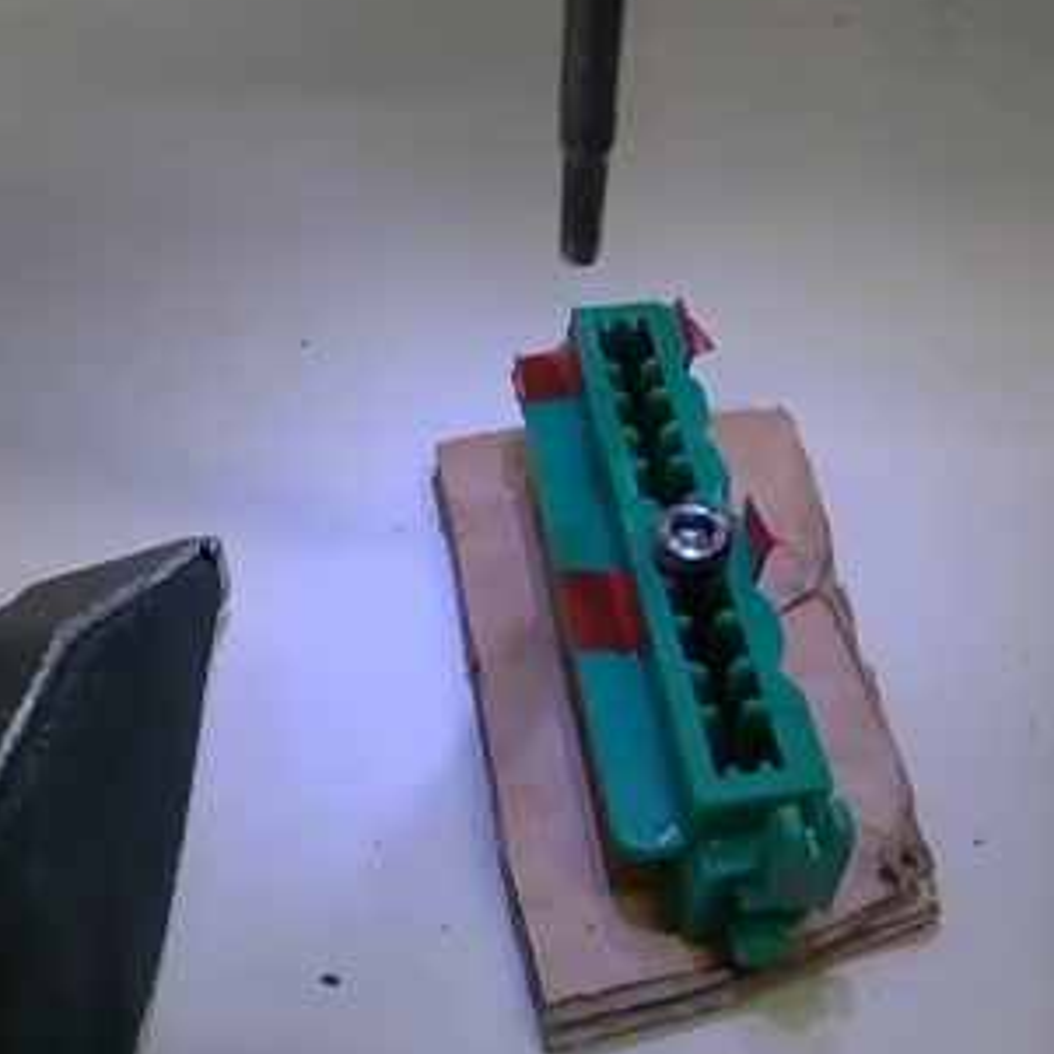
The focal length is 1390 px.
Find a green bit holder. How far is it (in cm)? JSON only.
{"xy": [709, 765], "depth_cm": 8.4}
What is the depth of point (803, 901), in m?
0.086
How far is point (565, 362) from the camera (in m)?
0.110
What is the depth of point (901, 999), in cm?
8.8
